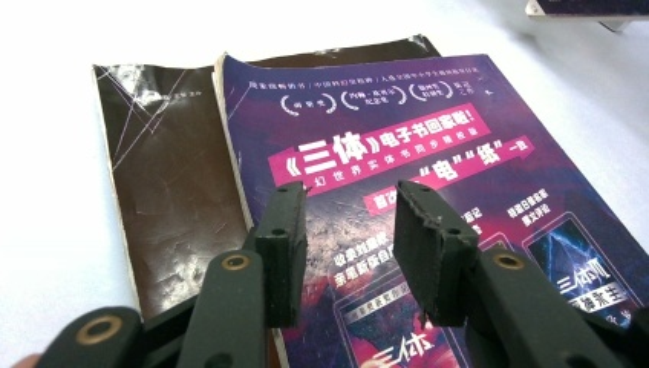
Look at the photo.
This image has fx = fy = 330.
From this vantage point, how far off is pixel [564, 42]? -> I'd estimate 299 mm.
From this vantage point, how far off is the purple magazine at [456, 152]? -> I'd estimate 180 mm.
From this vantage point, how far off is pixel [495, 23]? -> I'd estimate 288 mm.
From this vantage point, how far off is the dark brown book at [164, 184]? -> I'd estimate 142 mm.
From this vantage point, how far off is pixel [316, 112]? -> I'd estimate 175 mm.
